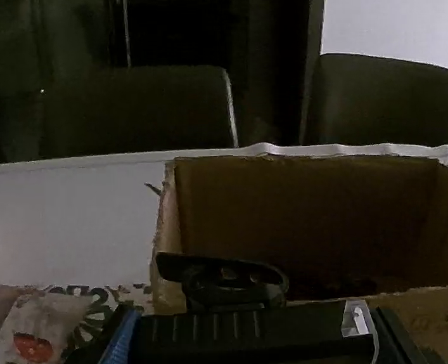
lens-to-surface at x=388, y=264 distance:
35.5 cm.
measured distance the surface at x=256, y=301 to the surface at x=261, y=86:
159.4 cm.
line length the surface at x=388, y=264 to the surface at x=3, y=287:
37.1 cm.
